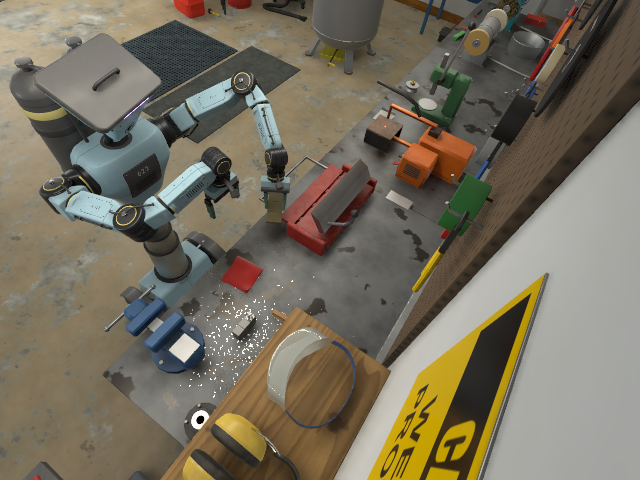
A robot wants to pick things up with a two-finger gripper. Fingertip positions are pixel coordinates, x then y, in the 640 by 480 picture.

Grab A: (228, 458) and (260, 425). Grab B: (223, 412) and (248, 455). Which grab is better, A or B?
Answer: A

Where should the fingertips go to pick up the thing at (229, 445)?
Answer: [[226, 458], [254, 417]]

